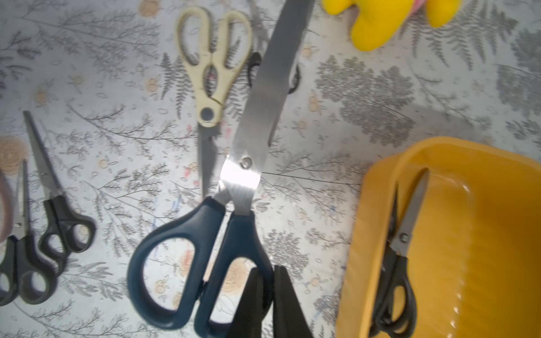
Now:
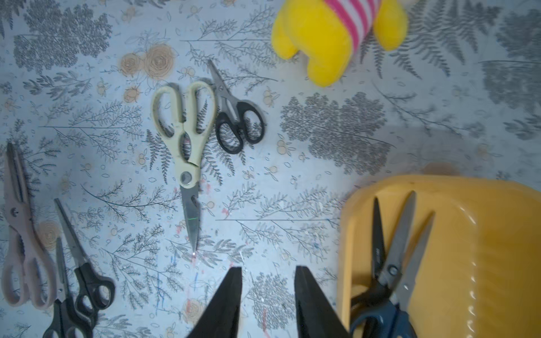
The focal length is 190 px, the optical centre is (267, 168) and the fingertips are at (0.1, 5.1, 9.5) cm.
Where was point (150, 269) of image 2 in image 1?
[145, 213]
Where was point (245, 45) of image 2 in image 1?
out of view
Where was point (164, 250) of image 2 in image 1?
[166, 193]
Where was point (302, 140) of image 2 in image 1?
[334, 100]
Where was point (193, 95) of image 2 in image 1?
[227, 26]
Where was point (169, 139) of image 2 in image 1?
[193, 67]
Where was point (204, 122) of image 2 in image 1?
[234, 60]
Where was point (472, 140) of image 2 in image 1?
[480, 132]
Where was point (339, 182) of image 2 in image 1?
[364, 149]
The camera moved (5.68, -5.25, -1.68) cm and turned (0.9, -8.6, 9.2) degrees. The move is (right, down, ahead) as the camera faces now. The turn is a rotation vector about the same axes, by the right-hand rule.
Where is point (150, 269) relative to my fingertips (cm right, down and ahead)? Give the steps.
Same point in image 1: (145, 213)
Lens distortion: small, but non-square pixels can throw off triangulation
Estimated depth ≈ 24.0 cm
Right of the camera ≈ -14.8 cm
Down from the camera ≈ 11.9 cm
From the fingertips = (right, down, depth) − fingertips = (-14.8, 11.9, 24.0) − (0.1, 5.1, 9.5) = (-14.9, 6.8, 14.5) cm
Would closing now pinch that exact spot? no
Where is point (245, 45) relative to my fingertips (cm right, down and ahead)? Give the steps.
Same point in image 1: out of view, so can't triangulate
Estimated depth ≈ 23.7 cm
Right of the camera ≈ -2.7 cm
Down from the camera ≈ -14.3 cm
From the fingertips = (right, down, depth) − fingertips = (-2.7, -14.3, 23.7) − (0.1, 5.1, 9.5) = (-2.8, -19.4, 14.2) cm
Would closing now pinch that exact spot? no
